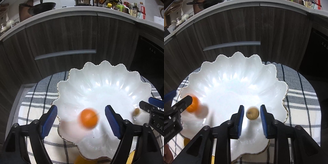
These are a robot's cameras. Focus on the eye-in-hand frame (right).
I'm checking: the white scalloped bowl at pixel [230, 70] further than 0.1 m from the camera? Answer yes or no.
yes
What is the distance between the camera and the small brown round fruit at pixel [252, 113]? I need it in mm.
Roughly 107 mm from the viewpoint.
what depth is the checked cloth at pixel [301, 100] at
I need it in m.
Roughly 0.179 m from the viewpoint.
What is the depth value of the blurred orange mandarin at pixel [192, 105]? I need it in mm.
It's roughly 133 mm from the lens.
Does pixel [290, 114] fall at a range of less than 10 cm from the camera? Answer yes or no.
no
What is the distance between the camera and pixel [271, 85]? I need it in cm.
That's 17.8 cm.
